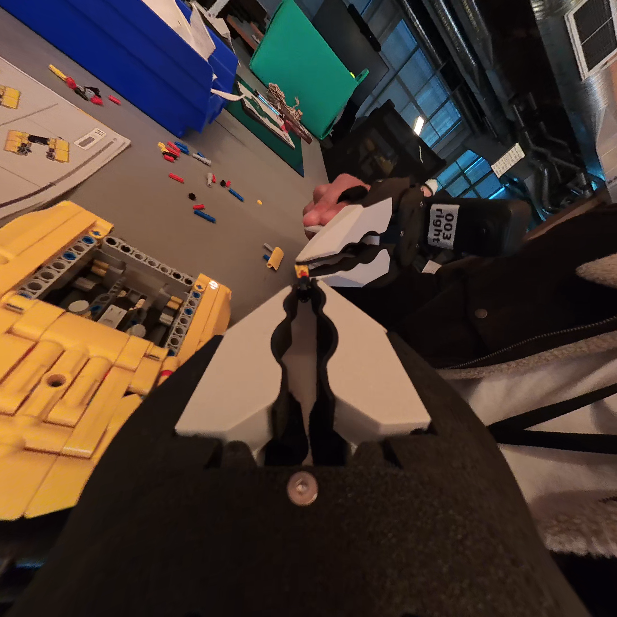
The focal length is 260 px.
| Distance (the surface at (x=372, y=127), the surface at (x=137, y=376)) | 145.4 centimetres |
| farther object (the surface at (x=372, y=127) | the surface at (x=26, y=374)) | the surface at (x=372, y=127) |
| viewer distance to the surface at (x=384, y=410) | 6.8 centimetres |
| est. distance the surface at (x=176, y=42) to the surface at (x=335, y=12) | 677.1 centimetres |
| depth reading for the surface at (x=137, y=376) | 10.4 centimetres |
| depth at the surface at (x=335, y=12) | 471.2 centimetres |
